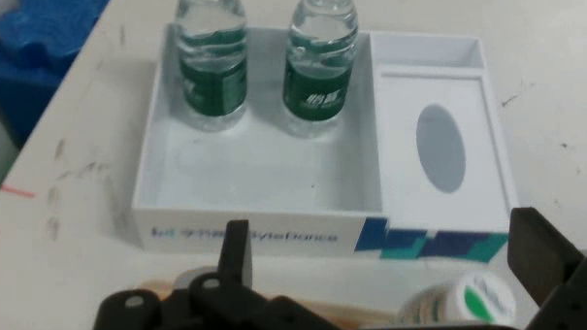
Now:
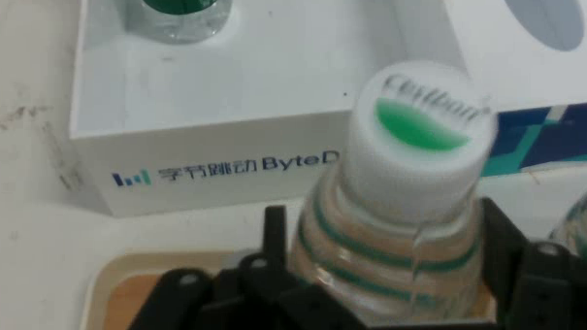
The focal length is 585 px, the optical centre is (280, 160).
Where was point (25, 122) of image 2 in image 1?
[94, 174]
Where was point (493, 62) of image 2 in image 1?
[400, 194]
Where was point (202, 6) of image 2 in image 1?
[225, 113]
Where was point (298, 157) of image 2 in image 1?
[270, 233]
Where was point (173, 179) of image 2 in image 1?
[188, 236]
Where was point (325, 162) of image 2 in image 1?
[287, 238]
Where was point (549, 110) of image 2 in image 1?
[426, 231]
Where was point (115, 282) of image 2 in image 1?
hidden
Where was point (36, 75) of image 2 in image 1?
[104, 140]
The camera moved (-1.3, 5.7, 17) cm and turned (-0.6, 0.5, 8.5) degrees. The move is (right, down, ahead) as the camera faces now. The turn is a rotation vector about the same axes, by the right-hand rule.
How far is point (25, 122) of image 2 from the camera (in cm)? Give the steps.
Match in image 1: (94, 174)
Lens distortion: small
Without the rotation = (94, 174) rotated by (0.6, -0.5, -8.5) degrees = (92, 196)
Disparity in y = 196 - 122 = 74 px
Pixels from centre = 196 - 160 = 36 px
Depth = (focal length * move down - pixels from centre * move ahead) / disparity = (585 * 5.7 - 36 * 17) / 74 = (3334.5 - 612) / 74 = 2722.5 / 74 = 36.8 cm
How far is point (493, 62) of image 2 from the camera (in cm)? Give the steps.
Match in image 1: (400, 194)
Lens distortion: small
Without the rotation = (400, 194) rotated by (0.6, -0.5, -8.5) degrees = (398, 170)
Disparity in y = 170 - 62 = 108 px
Pixels from centre = 170 - 160 = 10 px
Depth = (focal length * move down - pixels from centre * move ahead) / disparity = (585 * 5.7 - 10 * 17) / 108 = (3334.5 - 170) / 108 = 3164.5 / 108 = 29.3 cm
